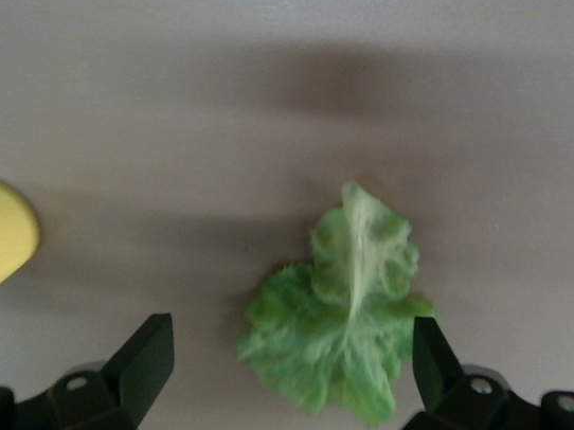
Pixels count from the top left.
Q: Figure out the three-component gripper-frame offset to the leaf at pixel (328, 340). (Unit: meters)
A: right: 0.015 m, down: 0.046 m, forward: 0.075 m
